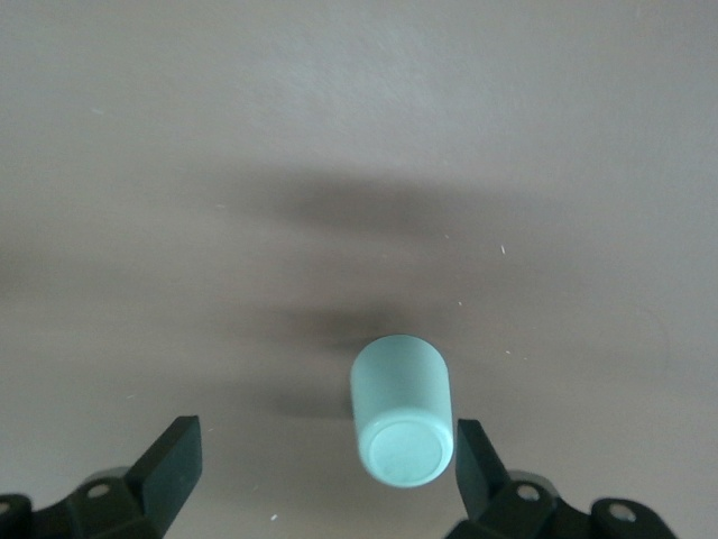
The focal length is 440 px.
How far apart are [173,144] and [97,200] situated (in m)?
0.069

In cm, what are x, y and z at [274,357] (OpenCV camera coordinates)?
(-6.7, 6.6, 33.1)

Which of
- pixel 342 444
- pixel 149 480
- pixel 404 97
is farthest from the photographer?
pixel 342 444

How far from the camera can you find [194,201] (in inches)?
11.70

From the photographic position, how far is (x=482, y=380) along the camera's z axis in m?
0.332

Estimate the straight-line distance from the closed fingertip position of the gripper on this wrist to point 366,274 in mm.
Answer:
157

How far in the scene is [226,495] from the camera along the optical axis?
0.371 m

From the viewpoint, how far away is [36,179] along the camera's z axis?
0.295m

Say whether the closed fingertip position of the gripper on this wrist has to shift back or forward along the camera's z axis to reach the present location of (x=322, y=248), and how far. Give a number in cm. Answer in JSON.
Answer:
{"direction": "forward", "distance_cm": 14.1}

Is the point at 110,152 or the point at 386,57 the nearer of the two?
the point at 386,57

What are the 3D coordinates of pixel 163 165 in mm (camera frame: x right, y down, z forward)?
(-134, -71, 291)

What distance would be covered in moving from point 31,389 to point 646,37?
0.503m

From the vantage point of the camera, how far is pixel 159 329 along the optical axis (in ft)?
1.070

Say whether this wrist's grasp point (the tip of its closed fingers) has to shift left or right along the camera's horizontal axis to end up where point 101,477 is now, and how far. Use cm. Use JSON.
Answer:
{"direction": "left", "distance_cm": 5.6}

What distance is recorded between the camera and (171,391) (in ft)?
1.122

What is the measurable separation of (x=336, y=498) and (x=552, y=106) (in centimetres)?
34.4

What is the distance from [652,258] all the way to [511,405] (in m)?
0.148

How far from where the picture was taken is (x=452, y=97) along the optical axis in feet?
0.896

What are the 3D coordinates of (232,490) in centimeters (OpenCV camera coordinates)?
(-11.0, 18.7, 36.9)

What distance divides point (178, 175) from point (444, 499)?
0.331 meters

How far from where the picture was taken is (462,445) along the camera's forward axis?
13.8cm

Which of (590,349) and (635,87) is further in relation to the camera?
(590,349)

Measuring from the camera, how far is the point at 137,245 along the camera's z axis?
308mm

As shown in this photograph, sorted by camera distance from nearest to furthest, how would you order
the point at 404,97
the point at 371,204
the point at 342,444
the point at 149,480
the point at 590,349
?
1. the point at 149,480
2. the point at 404,97
3. the point at 371,204
4. the point at 590,349
5. the point at 342,444

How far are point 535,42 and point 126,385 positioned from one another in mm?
381

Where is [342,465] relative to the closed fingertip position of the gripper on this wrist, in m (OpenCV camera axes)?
(-0.005, 0.101, 0.195)

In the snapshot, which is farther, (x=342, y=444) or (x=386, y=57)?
(x=342, y=444)
